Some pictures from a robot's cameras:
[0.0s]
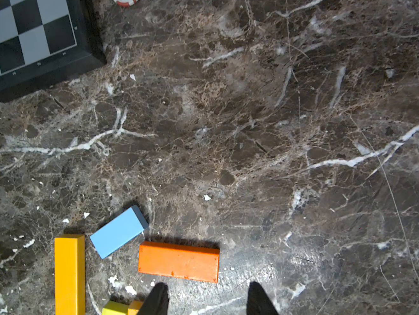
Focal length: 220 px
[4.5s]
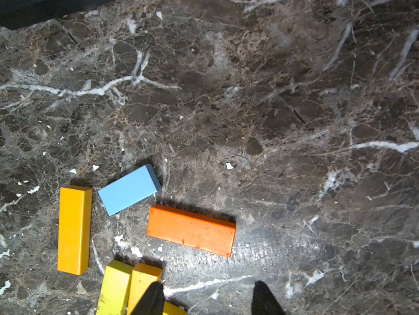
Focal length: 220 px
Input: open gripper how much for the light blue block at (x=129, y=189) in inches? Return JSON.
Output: {"estimate_in": 1.1}
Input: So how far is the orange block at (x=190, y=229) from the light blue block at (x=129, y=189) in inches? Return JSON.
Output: {"estimate_in": 2.9}
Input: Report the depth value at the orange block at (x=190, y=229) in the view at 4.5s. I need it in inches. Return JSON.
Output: {"estimate_in": 8.4}
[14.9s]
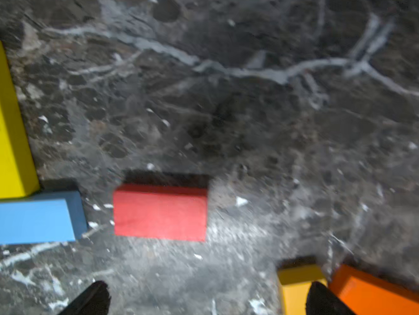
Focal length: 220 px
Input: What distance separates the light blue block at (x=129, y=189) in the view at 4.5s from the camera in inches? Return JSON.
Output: {"estimate_in": 8.6}
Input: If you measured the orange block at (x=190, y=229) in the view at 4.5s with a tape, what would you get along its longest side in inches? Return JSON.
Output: {"estimate_in": 3.4}
